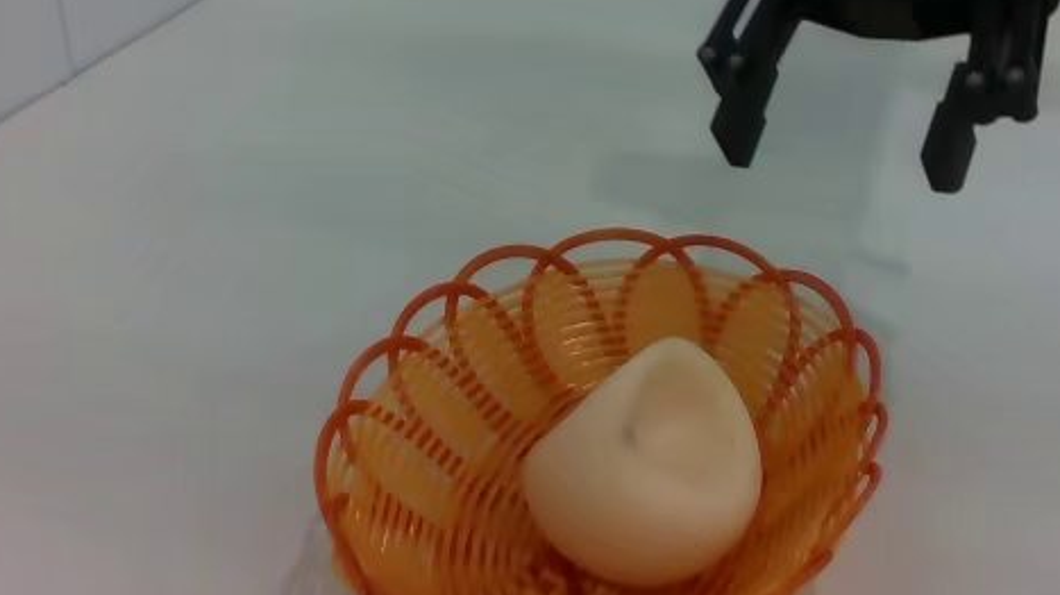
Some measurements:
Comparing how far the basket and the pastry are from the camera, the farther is the basket.
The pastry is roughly 0.062 m across.
